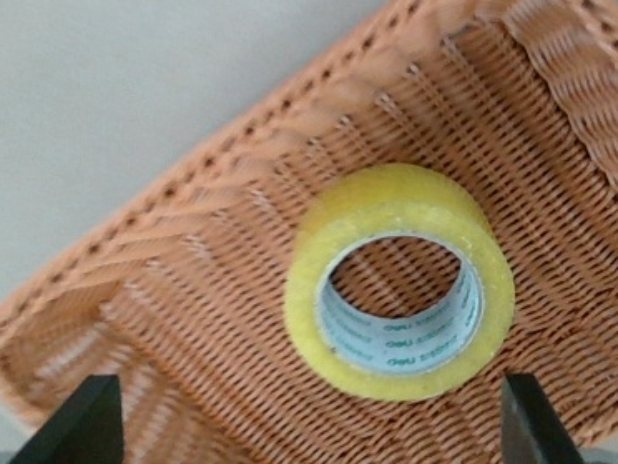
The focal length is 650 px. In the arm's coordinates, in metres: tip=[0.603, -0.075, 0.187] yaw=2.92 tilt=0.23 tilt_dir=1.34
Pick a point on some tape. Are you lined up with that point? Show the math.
Tape: pixel (382, 202)
Going straight down, the gripper lands at: (334, 151)
Offset right in the picture ≈ 0.023 m
Offset up in the picture ≈ -0.008 m
Picture right, in the arm's axes = (cos(yaw), sin(yaw)) = (cos(2.92), sin(2.92)) = (-0.976, 0.220)
Picture up, in the arm's axes = (-sin(yaw), cos(yaw)) = (-0.220, -0.976)
Move = offset right * picture right + offset up * picture up = 0.023 * (-0.976, 0.220) + (-0.008) * (-0.220, -0.976) = (-0.021, 0.013) m
New position = tip + move = (0.603, -0.075) + (-0.021, 0.013) = (0.582, -0.062) m
Distance to move = sqrt((-0.021)^2 + 0.013^2) = 0.025 m
Lined up (within 0.02 m)? 0.025 >= 0.02, so no
